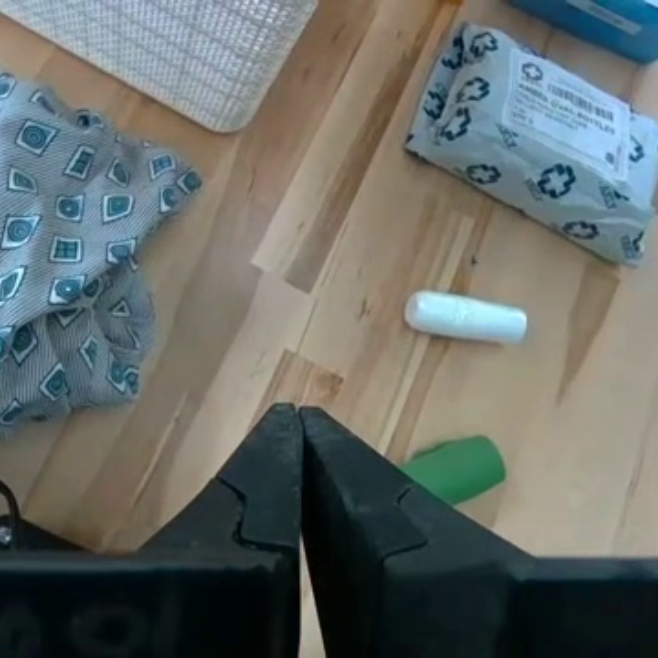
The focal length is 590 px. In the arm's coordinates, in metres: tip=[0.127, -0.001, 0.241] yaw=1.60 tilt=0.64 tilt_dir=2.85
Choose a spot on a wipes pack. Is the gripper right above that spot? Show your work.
Wipes pack: pixel (520, 127)
Spot straight below the gripper: (169, 473)
Error right in the picture: about 0.222 m
Error up in the picture: about 0.224 m
Picture right, in the arm's axes = (cos(yaw), sin(yaw)) = (cos(1.60), sin(1.60)) = (-0.029, 1.000)
Picture up, in the arm's axes = (-sin(yaw), cos(yaw)) = (-1.000, -0.029)
Move = error right * picture right + error up * picture up = 0.222 * (-0.029, 1.000) + 0.224 * (-1.000, -0.029) = (-0.230, 0.216) m
New position = tip + move = (0.127, -0.001) + (-0.230, 0.216) = (-0.103, 0.215) m
Length of the move = sqrt((-0.230)^2 + 0.216^2) = 0.316 m
Lined up (within 0.02 m)? 0.316 >= 0.02, so no
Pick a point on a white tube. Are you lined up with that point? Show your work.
White tube: pixel (441, 313)
Spot straight below the gripper: (169, 473)
Error right in the picture: about 0.170 m
Error up in the picture: about 0.100 m
Picture right, in the arm's axes = (cos(yaw), sin(yaw)) = (cos(1.60), sin(1.60)) = (-0.029, 1.000)
Picture up, in the arm's axes = (-sin(yaw), cos(yaw)) = (-1.000, -0.029)
Move = error right * picture right + error up * picture up = 0.170 * (-0.029, 1.000) + 0.100 * (-1.000, -0.029) = (-0.105, 0.167) m
New position = tip + move = (0.127, -0.001) + (-0.105, 0.167) = (0.022, 0.166) m
Length of the move = sqrt((-0.105)^2 + 0.167^2) = 0.197 m
Lined up (within 0.02 m)? 0.197 >= 0.02, so no
